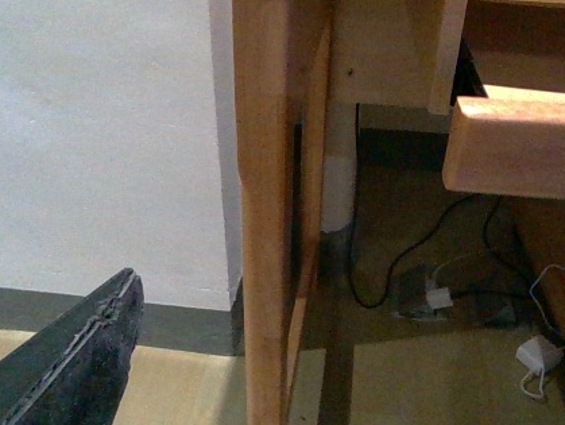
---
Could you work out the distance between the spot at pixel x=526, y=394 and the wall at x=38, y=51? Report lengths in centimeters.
89 cm
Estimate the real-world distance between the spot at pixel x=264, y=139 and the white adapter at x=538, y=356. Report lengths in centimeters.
77 cm
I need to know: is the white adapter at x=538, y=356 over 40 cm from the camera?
yes
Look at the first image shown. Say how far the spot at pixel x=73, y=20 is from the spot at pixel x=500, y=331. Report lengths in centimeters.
86 cm
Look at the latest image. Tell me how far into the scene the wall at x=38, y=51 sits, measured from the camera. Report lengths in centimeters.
67 cm
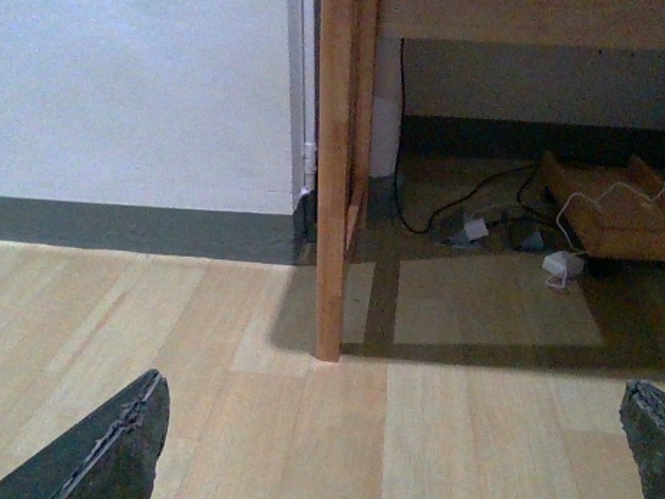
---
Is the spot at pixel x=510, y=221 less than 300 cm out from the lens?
yes
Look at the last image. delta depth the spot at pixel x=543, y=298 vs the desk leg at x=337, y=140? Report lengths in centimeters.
33 cm
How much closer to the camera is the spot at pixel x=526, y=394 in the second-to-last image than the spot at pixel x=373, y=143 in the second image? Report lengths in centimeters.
46 cm
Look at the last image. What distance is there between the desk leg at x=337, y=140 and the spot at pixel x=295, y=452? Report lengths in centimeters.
40 cm
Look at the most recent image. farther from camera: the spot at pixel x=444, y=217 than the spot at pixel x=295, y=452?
yes
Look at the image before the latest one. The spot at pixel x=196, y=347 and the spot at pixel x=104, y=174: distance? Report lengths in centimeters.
35 cm
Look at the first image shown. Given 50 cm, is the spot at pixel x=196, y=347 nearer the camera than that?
no
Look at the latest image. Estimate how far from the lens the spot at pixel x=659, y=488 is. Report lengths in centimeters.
9 cm
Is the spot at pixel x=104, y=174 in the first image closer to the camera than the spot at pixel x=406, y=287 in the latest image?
yes
